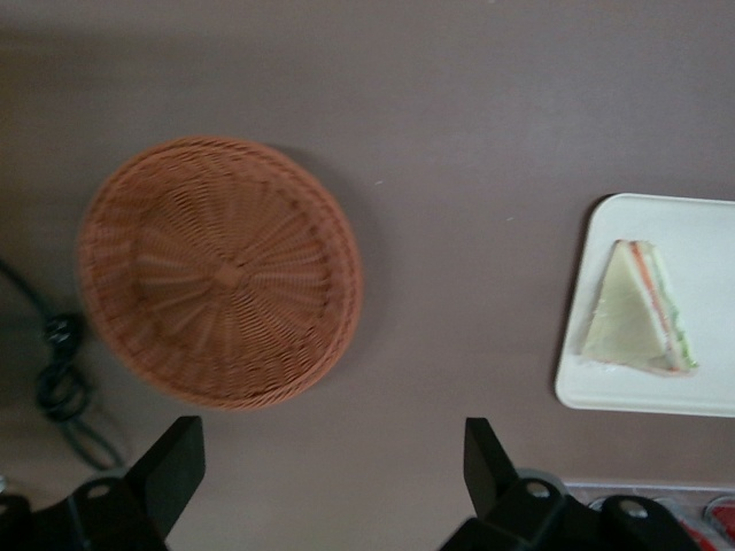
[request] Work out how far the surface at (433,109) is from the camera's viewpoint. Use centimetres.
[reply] 45.9 cm.
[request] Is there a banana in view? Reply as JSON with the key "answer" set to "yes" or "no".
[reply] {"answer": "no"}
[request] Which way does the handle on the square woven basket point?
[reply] The basket is round, with no handle.
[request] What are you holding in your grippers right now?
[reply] Nothing, they're empty.
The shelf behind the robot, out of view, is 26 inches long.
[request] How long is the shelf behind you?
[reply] 26 inches
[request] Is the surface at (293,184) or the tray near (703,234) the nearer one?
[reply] The surface at (293,184).
